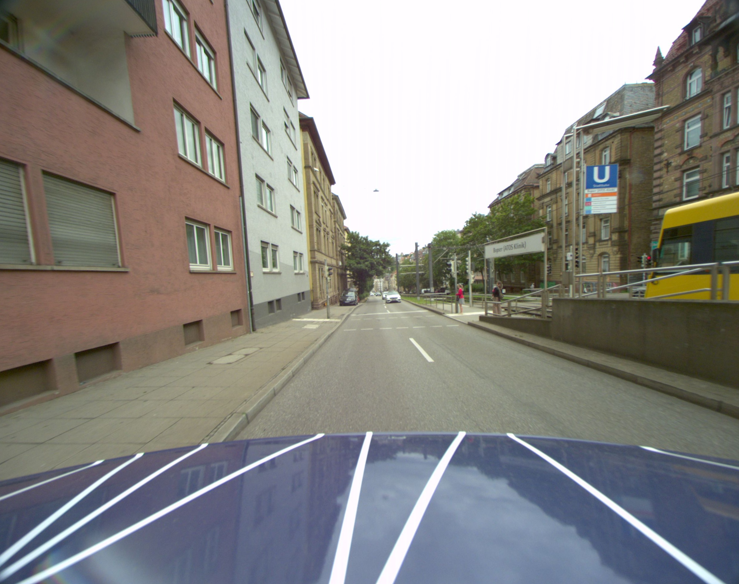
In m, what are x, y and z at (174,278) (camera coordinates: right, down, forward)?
(-4.43, -0.30, 6.25)

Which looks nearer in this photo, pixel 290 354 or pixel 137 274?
pixel 137 274

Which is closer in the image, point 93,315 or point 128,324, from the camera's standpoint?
point 93,315

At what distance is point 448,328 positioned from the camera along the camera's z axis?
11604 mm

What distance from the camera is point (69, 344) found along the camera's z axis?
4.03m

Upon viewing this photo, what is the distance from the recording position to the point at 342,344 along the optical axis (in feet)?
29.5

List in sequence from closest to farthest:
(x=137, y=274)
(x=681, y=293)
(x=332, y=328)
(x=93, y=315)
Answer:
(x=93, y=315) < (x=137, y=274) < (x=681, y=293) < (x=332, y=328)

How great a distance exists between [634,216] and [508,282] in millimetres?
23035

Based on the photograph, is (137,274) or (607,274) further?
(607,274)

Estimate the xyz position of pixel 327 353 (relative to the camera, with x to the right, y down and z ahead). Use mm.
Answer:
(-1181, 1711, 7685)

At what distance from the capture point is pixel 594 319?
5.47 m

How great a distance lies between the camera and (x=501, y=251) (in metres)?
9.70

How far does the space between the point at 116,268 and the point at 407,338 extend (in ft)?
25.5

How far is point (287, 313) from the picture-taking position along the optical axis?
47.3ft

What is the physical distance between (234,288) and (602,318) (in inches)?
380

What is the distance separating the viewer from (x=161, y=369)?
18.7 ft

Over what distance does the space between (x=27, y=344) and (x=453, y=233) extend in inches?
2429

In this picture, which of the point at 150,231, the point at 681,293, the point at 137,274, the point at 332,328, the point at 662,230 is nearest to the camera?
the point at 137,274

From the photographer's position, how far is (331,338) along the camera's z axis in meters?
10.1

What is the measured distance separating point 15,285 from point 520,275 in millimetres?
49827

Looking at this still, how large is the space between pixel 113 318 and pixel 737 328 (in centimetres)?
899

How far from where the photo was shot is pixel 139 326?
5.23 meters

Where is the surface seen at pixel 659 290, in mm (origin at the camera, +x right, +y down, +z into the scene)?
(7665, -38, 7237)
